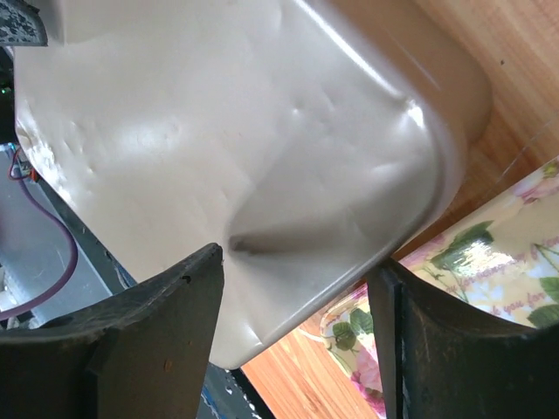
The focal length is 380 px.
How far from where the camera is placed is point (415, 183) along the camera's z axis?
0.093 m

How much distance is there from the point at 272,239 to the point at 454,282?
0.282 feet

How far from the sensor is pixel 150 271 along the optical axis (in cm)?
20.2

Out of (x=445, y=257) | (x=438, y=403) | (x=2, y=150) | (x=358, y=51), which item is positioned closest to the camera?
(x=438, y=403)

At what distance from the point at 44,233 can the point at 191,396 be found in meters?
0.473

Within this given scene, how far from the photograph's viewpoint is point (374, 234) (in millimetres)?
108

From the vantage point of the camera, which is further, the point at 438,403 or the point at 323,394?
the point at 323,394

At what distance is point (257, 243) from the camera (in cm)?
14.1

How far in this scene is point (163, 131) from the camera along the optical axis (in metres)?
0.151

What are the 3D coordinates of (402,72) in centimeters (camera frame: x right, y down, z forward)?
(3.0, -3.3, 8.8)

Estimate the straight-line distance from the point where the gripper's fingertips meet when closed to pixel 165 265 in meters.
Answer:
0.075

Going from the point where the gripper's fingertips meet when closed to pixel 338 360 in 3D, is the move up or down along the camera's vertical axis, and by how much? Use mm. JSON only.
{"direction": "down", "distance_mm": 68}

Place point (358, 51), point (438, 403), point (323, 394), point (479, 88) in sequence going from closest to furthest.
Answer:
1. point (438, 403)
2. point (358, 51)
3. point (479, 88)
4. point (323, 394)

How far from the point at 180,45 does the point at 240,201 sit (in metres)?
0.056

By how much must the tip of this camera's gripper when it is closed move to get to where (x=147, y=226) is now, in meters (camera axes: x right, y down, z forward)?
(-0.070, -0.009, 0.038)

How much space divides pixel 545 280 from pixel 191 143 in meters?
0.144

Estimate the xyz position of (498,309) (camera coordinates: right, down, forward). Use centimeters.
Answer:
(9.2, 4.2, 15.0)

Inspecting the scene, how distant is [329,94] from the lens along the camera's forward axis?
9.7cm

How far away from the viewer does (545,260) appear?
0.132 m

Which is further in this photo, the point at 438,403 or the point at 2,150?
the point at 2,150

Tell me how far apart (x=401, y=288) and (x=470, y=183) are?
72 mm

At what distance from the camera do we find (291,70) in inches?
4.01

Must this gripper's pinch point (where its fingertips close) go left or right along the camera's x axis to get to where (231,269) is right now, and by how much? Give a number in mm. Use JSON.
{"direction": "left", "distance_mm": 26}

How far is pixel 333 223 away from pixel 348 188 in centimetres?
1.4

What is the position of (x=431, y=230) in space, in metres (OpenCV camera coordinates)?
(0.068, 0.009, 0.162)

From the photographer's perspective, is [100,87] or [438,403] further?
[100,87]

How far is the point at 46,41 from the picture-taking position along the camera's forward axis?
0.161m
